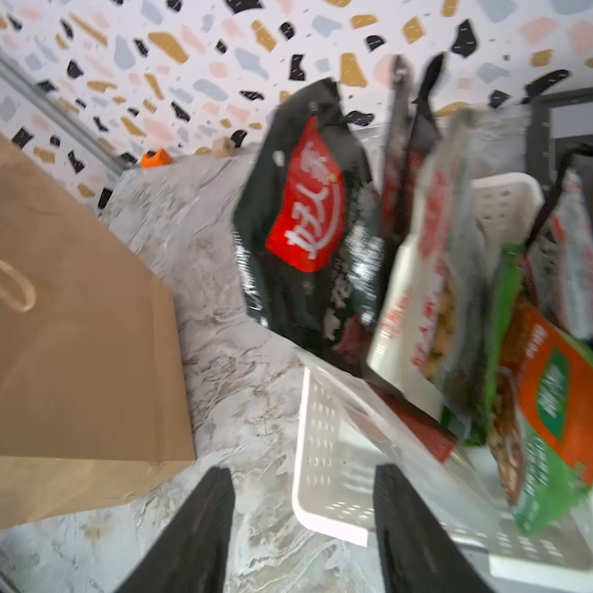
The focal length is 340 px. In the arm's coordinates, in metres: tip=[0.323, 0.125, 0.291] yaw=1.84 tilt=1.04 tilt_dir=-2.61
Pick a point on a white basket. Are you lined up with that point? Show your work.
White basket: pixel (563, 558)
Spot straight below the gripper: (425, 495)
Gap right in the picture ~ 0.086 m
Gap up in the picture ~ -0.033 m
Picture right, in the arm's axes = (cos(yaw), sin(yaw)) = (cos(1.84), sin(1.84)) = (-0.266, 0.964)
Picture up, in the arm's axes = (-sin(yaw), cos(yaw)) = (-0.964, -0.266)
Move = gap right * picture right + gap up * picture up = 0.086 * (-0.266, 0.964) + (-0.033) * (-0.964, -0.266) = (0.009, 0.092) m
New position = tip + move = (0.323, 0.125) + (0.009, 0.092) = (0.332, 0.217) m
Distance to move = sqrt(0.009**2 + 0.092**2) = 0.092 m
Lined up (within 0.02 m)? 0.092 >= 0.02, so no
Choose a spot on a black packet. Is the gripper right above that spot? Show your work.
Black packet: pixel (309, 245)
Spot straight below the gripper: (425, 495)
Gap right in the picture ~ -0.025 m
Gap up in the picture ~ 0.129 m
Picture right, in the arm's axes = (cos(yaw), sin(yaw)) = (cos(1.84), sin(1.84)) = (-0.266, 0.964)
Picture up, in the arm's axes = (-sin(yaw), cos(yaw)) = (-0.964, -0.266)
Move = gap right * picture right + gap up * picture up = -0.025 * (-0.266, 0.964) + 0.129 * (-0.964, -0.266) = (-0.118, -0.058) m
New position = tip + move = (0.323, 0.125) + (-0.118, -0.058) = (0.205, 0.067) m
Distance to move = sqrt((-0.118)**2 + (-0.058)**2) = 0.131 m
Lined up (within 0.02 m)? 0.131 >= 0.02, so no
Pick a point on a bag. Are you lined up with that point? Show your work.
Bag: pixel (16, 414)
Spot straight below the gripper: (425, 495)
Gap right in the picture ~ -0.267 m
Gap up in the picture ~ 0.048 m
Picture right, in the arm's axes = (cos(yaw), sin(yaw)) = (cos(1.84), sin(1.84)) = (-0.266, 0.964)
Picture up, in the arm's axes = (-sin(yaw), cos(yaw)) = (-0.964, -0.266)
Move = gap right * picture right + gap up * picture up = -0.267 * (-0.266, 0.964) + 0.048 * (-0.964, -0.266) = (0.025, -0.270) m
New position = tip + move = (0.323, 0.125) + (0.025, -0.270) = (0.348, -0.145) m
Distance to move = sqrt(0.025**2 + (-0.270)**2) = 0.271 m
Lined up (within 0.02 m)? 0.271 >= 0.02, so no
